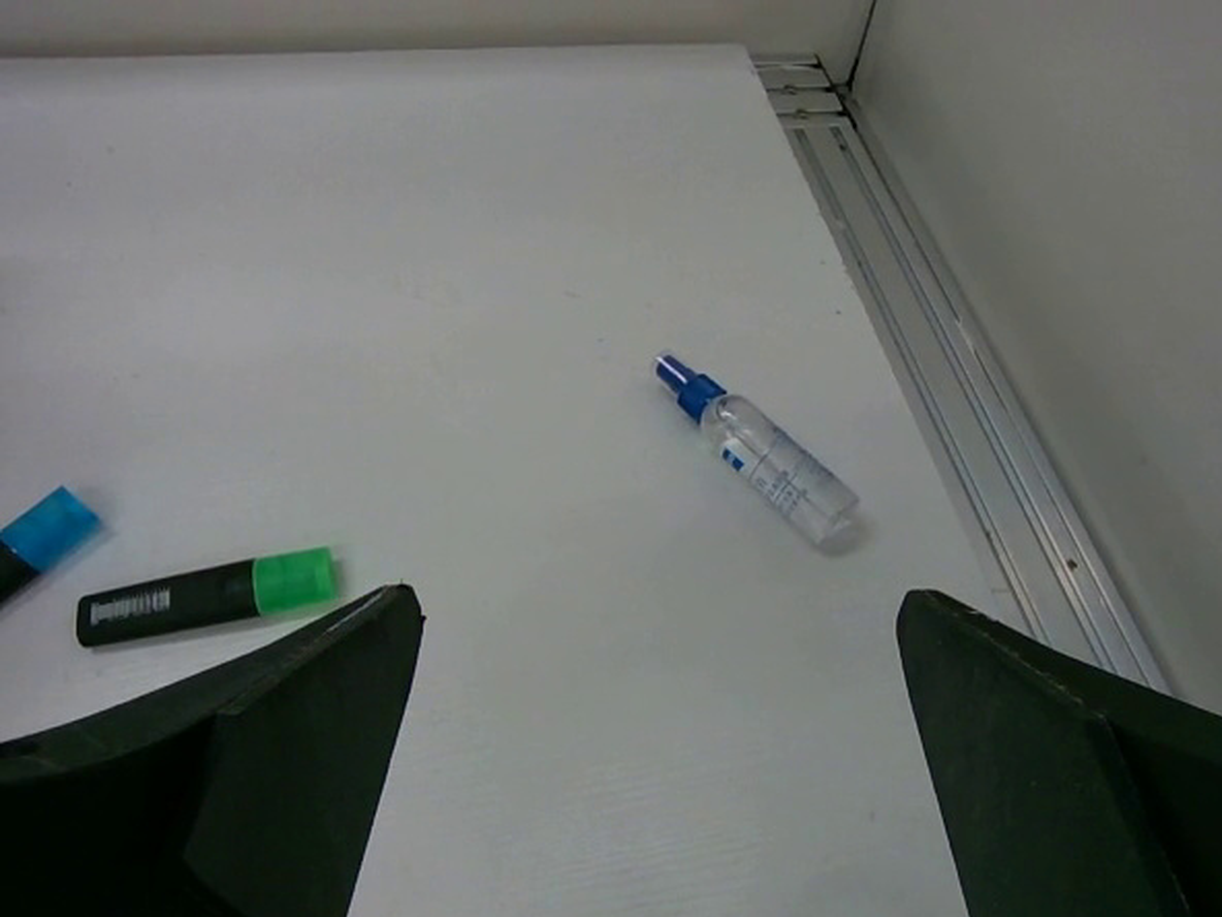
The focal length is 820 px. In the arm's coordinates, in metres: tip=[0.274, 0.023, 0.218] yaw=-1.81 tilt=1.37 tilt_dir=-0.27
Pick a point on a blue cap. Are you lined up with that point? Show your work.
Blue cap: pixel (694, 391)
Going straight down, the gripper lands at: (594, 801)
Gap right in the picture ≈ 0.044 m
Gap up in the picture ≈ 0.201 m
Picture right, in the arm's axes = (cos(yaw), sin(yaw)) = (cos(-1.81), sin(-1.81)) = (-0.237, -0.972)
Picture up, in the arm's axes = (-sin(yaw), cos(yaw)) = (0.972, -0.237)
Move = gap right × picture right + gap up × picture up = 0.044 × (-0.237, -0.972) + 0.201 × (0.972, -0.237) = (0.185, -0.090) m
Target = tip + move = (0.274, 0.023) + (0.185, -0.090) = (0.459, -0.067) m
Distance to move = √(0.185² + (-0.090)²) = 0.206 m
Lined up (within 0.02 m)? 0.206 ≥ 0.02, so no
